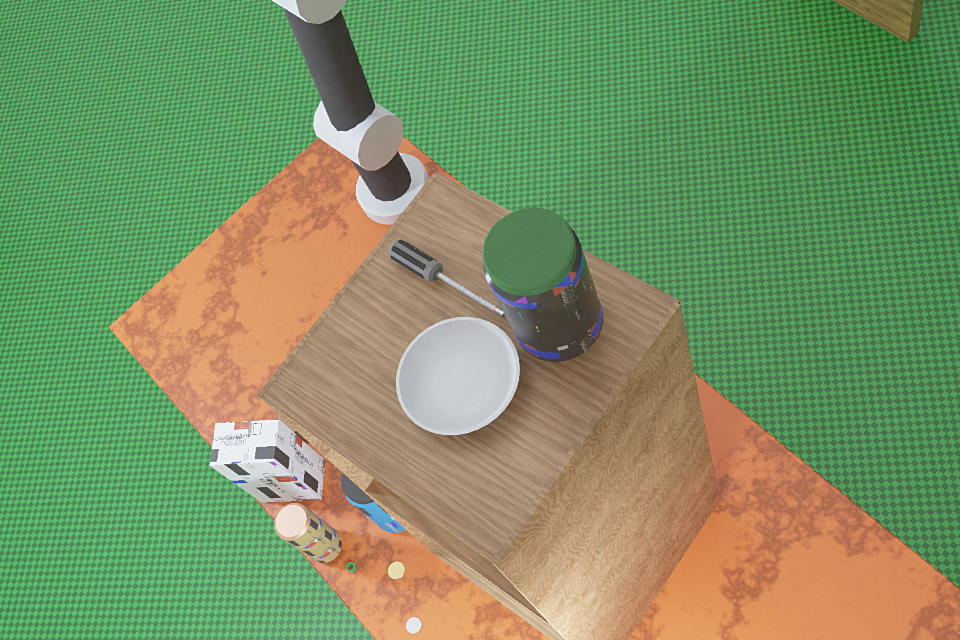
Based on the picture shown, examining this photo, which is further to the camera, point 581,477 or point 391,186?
point 391,186

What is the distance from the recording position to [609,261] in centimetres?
265.1

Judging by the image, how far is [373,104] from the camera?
1705mm

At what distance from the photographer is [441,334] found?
3.481ft

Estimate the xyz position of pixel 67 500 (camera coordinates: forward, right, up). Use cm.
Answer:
(273.1, -99.5, -43.5)

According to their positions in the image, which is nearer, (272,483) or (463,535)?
(463,535)

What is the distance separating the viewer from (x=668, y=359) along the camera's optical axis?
42.45 inches

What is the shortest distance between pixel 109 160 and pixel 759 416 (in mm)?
1925

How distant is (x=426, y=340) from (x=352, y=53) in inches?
27.06

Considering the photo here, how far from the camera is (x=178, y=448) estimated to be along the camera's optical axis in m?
2.718

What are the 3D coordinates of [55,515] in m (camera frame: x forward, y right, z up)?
(2.721, -1.020, -0.470)

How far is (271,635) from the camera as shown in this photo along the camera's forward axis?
2.455 meters

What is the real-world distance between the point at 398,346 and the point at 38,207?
241.2 centimetres

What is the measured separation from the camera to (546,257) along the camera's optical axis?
916 mm

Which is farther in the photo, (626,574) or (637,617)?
(637,617)

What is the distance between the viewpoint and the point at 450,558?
63.47 inches

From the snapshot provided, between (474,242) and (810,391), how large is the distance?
148.2 centimetres
